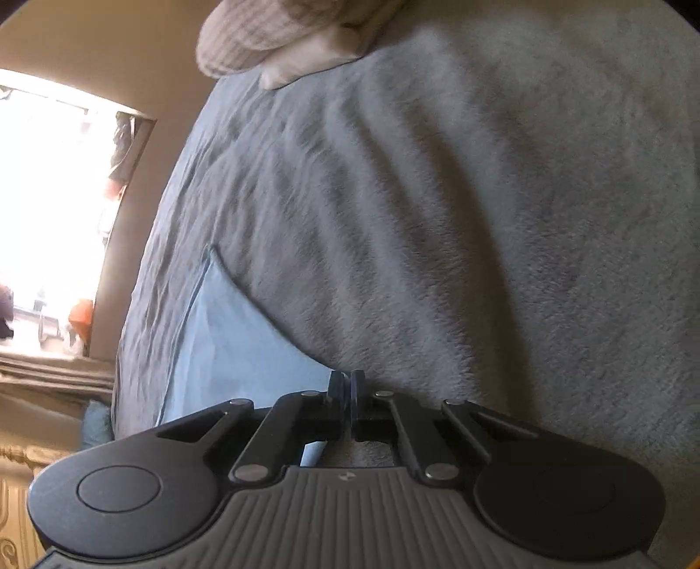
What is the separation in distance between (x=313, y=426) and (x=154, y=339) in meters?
0.558

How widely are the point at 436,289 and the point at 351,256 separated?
0.211 feet

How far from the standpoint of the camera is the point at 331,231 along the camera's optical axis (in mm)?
211

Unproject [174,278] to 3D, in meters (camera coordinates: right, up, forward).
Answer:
(-0.287, 0.037, 0.482)

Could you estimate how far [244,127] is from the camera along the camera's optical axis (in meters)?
0.401

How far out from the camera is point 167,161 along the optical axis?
1344mm

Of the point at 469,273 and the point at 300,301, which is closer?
the point at 469,273

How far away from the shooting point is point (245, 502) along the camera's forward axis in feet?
0.155

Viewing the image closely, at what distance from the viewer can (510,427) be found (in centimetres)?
7.2

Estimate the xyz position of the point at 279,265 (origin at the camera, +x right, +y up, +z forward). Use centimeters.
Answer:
(-5.4, 2.7, 24.8)

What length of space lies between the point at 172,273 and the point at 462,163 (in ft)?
1.653

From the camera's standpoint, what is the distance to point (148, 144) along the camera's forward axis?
1.254 m

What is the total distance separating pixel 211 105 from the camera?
67.1cm

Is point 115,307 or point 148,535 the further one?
point 115,307

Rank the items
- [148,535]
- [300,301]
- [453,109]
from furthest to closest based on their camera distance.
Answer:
[300,301] → [453,109] → [148,535]

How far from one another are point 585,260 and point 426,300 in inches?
2.94

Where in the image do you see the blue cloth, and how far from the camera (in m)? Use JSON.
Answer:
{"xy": [236, 345], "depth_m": 0.264}

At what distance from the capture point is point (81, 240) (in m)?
1.730
